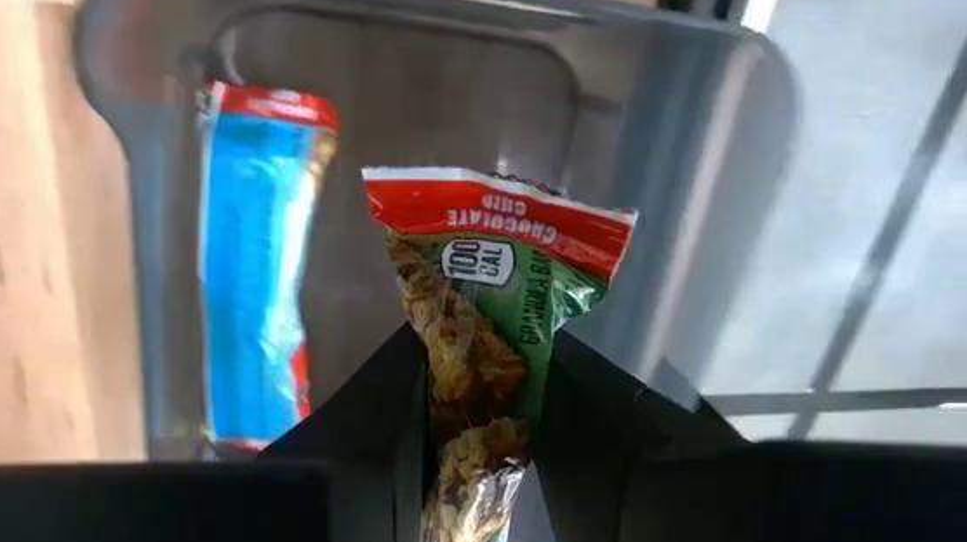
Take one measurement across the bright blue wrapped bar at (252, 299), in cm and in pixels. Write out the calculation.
Actual size ~ 11.6 cm
Endpoints: (239, 441), (273, 88)
Size in the image = sqrt((273 - 239)**2 + (441 - 88)**2) = 355 px
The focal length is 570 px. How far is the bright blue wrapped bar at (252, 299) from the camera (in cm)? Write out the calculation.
Depth = focal length * actual size / size in the image = 570 * 11.6 / 355 = 18.6 cm
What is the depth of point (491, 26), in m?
0.171
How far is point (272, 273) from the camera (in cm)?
17.1
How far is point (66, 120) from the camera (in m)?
0.159
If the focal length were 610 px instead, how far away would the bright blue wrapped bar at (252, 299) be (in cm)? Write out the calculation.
Depth = focal length * actual size / size in the image = 610 * 11.6 / 355 = 19.9 cm
